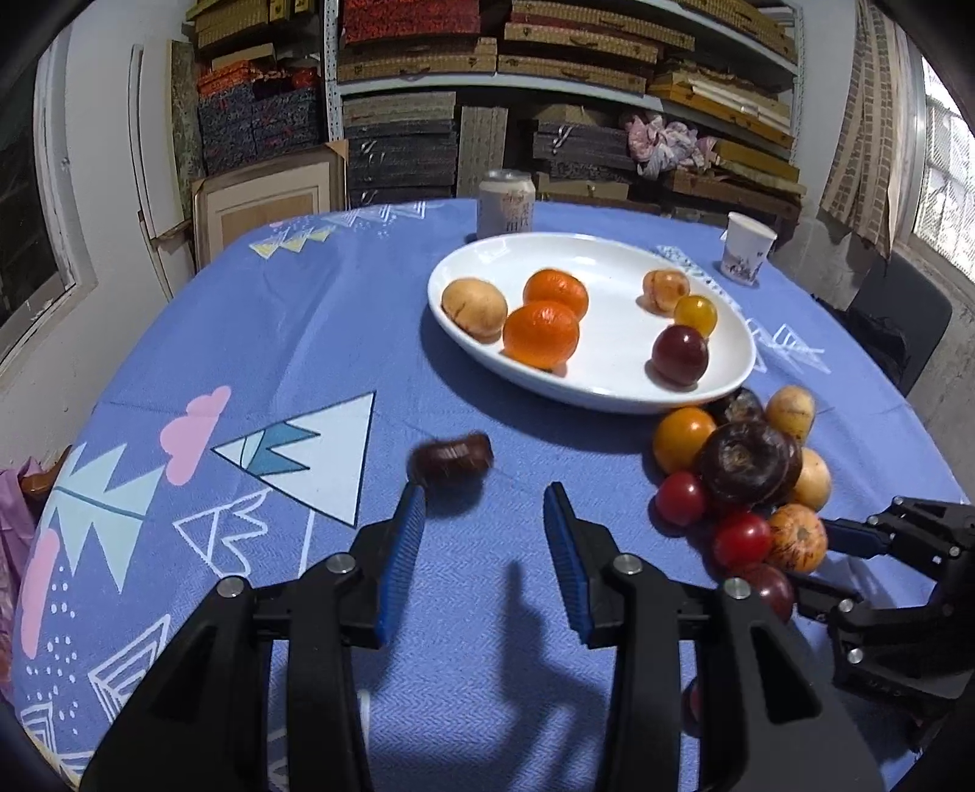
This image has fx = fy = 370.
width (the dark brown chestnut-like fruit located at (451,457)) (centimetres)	1.7
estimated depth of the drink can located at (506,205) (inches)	14.1
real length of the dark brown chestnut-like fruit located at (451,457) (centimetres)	3.8
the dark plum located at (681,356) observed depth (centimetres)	20.9
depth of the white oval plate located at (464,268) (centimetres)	30.8
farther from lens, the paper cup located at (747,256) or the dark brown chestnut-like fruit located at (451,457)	paper cup
